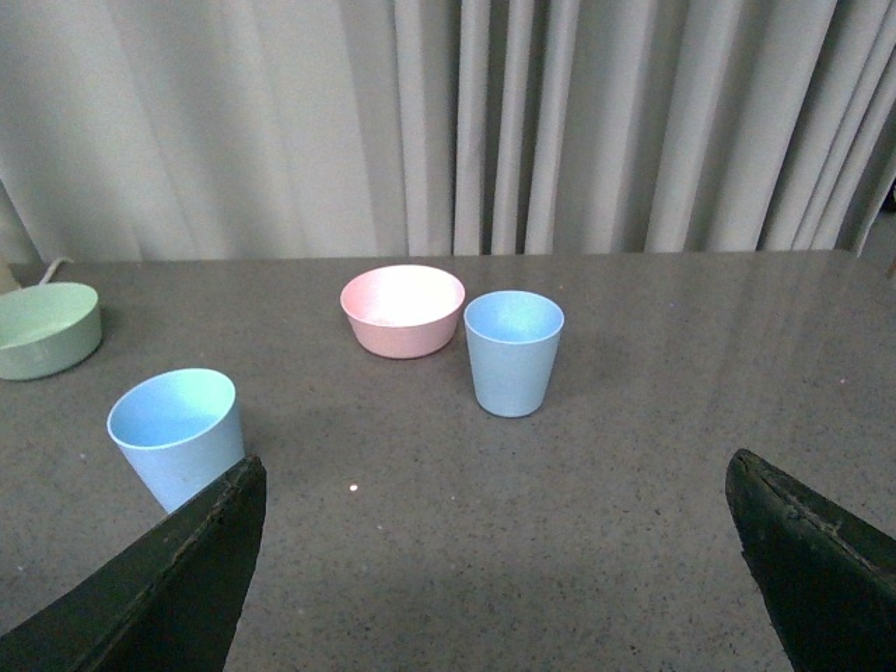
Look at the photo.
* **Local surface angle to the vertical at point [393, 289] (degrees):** 28 degrees
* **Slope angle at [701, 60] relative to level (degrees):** 85 degrees
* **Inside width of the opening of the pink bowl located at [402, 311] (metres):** 0.11 metres
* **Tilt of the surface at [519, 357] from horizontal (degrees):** 79 degrees
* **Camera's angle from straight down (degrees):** 58 degrees
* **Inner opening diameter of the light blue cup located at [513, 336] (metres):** 0.07 metres
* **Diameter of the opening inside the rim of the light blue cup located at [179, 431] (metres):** 0.07 metres
